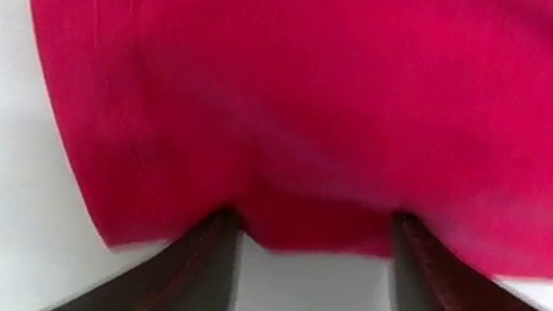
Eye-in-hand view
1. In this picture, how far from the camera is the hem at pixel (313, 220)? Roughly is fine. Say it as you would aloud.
one hundred forty-eight millimetres
